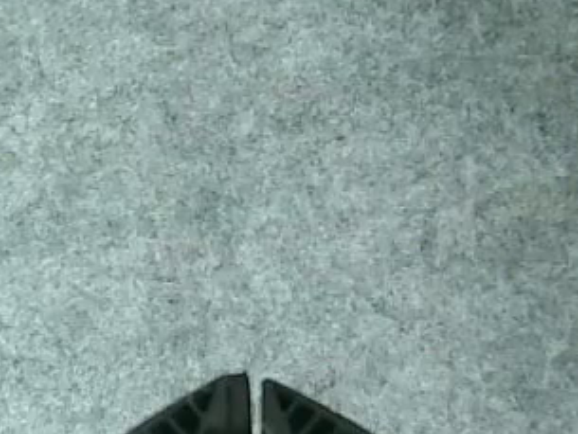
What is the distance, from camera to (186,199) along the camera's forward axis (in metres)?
0.26

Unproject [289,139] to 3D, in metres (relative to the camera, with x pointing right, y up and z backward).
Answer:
(0.000, 0.023, -0.252)

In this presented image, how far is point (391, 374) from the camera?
25.4cm

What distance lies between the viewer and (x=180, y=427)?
0.385 feet

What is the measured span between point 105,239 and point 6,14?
72 mm

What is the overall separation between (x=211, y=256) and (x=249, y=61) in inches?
2.31

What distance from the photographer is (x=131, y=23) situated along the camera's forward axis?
0.25 meters

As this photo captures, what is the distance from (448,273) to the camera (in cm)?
25.0

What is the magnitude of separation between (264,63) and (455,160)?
0.204 ft

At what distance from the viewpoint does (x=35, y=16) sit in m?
0.26

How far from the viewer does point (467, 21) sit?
244mm

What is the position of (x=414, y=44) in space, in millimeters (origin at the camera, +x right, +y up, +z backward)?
(36, 49, -246)

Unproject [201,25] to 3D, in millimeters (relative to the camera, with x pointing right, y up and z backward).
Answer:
(-25, 55, -252)

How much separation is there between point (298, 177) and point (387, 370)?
6.4 centimetres

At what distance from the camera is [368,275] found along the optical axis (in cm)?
25.3

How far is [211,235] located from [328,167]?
0.04 metres

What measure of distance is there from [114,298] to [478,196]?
11.3cm

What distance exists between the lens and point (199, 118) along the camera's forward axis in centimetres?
25.4
